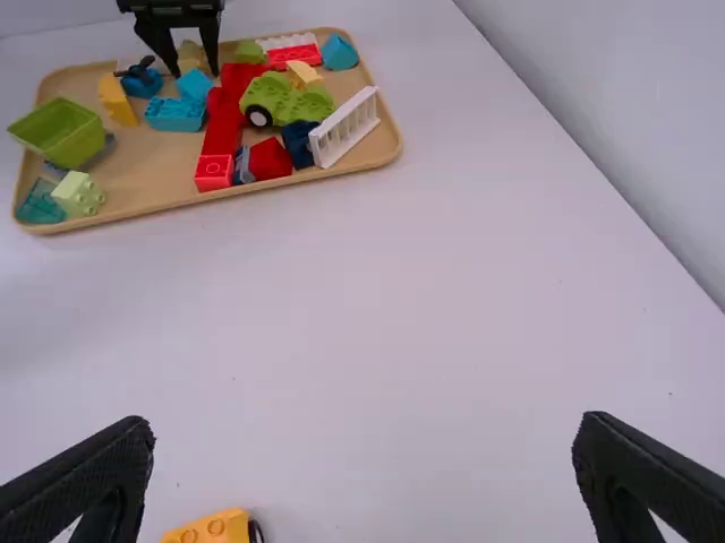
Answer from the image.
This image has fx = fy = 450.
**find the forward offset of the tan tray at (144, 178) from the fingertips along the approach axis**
About 37.2 cm

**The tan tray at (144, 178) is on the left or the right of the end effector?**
Left

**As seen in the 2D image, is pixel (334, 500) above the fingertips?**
No

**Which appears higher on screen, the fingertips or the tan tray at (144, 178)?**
The tan tray at (144, 178)

